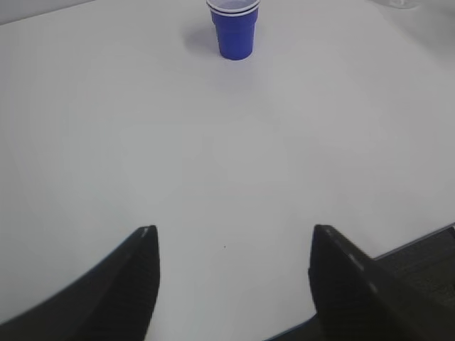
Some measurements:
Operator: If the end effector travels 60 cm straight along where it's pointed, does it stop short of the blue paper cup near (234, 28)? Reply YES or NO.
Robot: NO.
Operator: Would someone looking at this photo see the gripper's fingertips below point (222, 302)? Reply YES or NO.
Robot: NO.
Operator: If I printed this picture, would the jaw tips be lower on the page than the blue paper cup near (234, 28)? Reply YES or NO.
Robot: YES.
